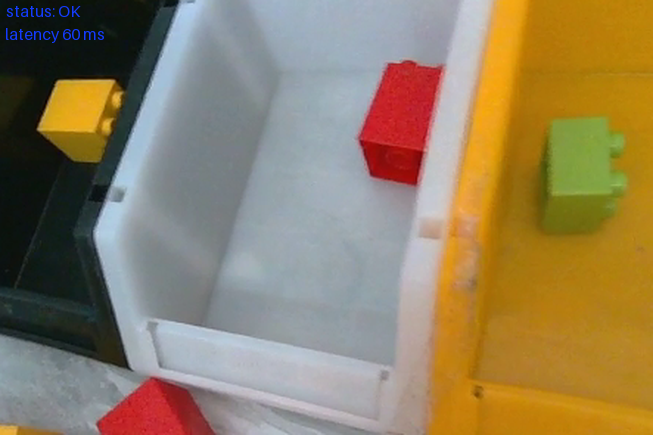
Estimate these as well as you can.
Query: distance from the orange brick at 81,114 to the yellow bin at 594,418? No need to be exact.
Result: 10 in.
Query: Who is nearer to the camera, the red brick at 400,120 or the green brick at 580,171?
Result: The green brick.
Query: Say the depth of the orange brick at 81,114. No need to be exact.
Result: 12 in.
